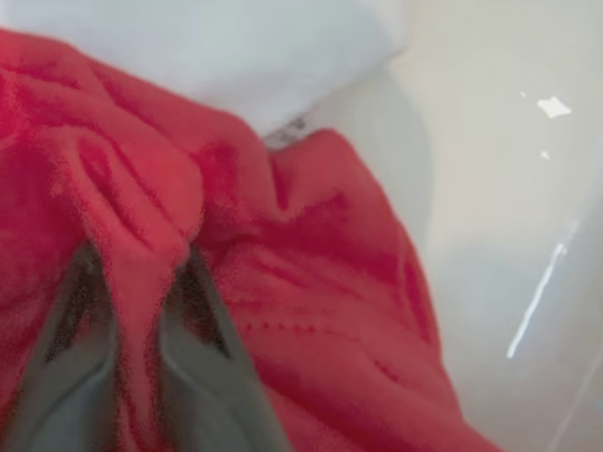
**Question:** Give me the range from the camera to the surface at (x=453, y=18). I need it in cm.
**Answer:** 13.0

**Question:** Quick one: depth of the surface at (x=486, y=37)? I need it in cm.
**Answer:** 13.2

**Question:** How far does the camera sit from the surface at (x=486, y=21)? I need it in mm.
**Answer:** 131

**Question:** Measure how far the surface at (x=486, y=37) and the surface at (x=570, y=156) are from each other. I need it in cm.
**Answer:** 2.8

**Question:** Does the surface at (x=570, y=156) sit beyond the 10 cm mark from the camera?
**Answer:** Yes

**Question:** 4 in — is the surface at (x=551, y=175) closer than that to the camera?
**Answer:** No

